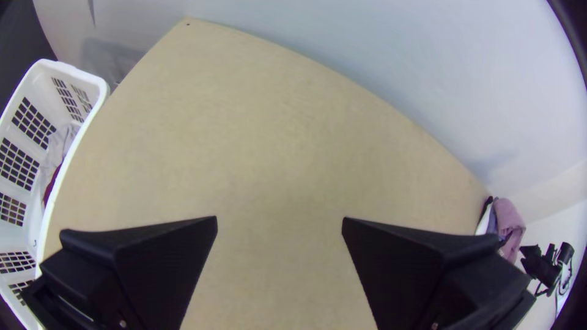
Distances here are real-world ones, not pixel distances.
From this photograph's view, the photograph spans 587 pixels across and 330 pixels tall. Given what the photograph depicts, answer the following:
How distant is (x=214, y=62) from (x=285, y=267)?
0.341 metres

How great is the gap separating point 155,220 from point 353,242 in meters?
0.233

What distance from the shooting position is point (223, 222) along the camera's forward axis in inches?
9.86

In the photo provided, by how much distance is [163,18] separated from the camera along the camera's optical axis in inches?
13.62

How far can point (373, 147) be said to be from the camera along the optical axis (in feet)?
1.174

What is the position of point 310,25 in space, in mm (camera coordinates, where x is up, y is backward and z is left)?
(273, -332, -60)

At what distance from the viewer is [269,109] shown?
0.320 m

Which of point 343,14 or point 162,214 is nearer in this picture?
point 162,214

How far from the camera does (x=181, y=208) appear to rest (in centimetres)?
24.0

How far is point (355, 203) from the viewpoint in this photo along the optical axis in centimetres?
31.1

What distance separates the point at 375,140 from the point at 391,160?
0.049m

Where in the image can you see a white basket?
(72, 143)

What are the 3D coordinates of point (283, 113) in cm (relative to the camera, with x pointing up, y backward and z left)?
(8.8, -32.4, -0.7)

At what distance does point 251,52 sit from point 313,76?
12.7 cm

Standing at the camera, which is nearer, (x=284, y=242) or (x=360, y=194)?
(x=284, y=242)

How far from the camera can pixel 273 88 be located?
334mm

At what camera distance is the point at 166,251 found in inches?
2.40

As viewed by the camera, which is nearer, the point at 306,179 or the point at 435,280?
the point at 435,280
